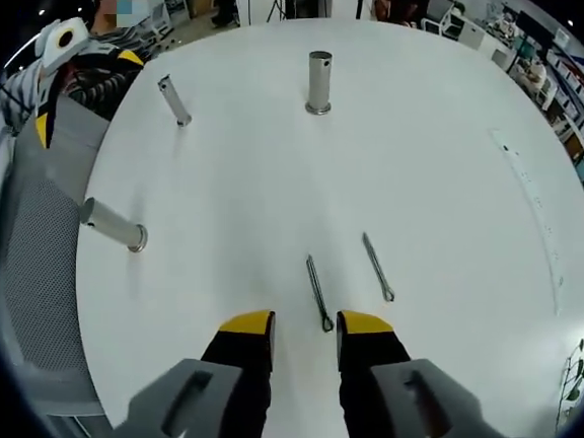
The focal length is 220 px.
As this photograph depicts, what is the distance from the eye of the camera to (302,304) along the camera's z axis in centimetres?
13.1

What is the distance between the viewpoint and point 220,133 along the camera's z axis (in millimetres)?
193

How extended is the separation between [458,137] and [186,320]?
32.4 centimetres

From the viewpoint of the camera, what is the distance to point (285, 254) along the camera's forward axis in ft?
0.47

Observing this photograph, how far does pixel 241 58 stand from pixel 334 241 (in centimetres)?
31.2

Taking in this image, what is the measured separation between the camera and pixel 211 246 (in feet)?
0.49

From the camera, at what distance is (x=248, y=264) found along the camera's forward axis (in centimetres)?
14.3

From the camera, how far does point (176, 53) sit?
1.050ft

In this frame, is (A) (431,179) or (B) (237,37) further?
(B) (237,37)

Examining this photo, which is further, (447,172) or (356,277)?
(447,172)

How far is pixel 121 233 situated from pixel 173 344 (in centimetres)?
9.3

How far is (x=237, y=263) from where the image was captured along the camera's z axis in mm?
143

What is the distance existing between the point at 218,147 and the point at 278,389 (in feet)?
0.67

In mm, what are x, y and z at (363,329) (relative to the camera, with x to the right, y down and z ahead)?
(33, 51, 87)

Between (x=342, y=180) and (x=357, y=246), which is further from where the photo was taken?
(x=342, y=180)

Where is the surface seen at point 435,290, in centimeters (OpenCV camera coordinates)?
(10.5, 5.3, 12.7)

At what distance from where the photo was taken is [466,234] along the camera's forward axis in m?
0.14
